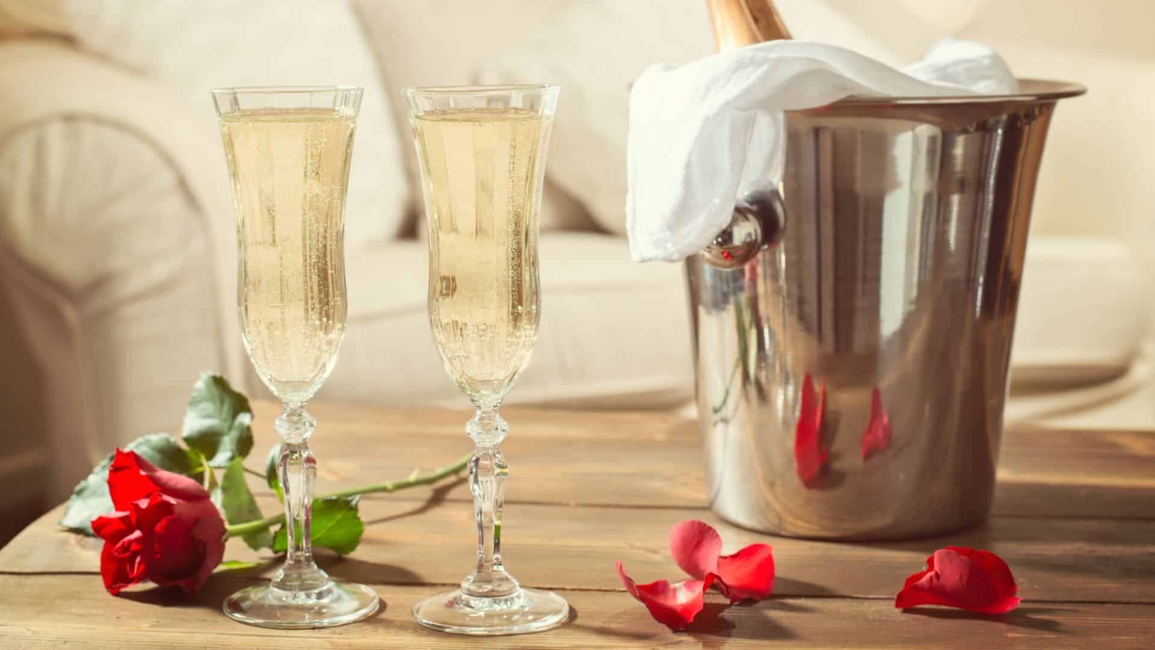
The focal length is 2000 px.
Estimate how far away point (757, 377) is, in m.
0.948
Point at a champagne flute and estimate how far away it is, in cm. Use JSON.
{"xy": [484, 308], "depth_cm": 83.7}
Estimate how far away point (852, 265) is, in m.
0.919
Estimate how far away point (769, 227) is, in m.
0.923
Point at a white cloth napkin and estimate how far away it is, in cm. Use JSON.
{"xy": [748, 126], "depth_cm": 89.2}
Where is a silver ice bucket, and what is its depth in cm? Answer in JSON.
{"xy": [870, 316], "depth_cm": 92.3}
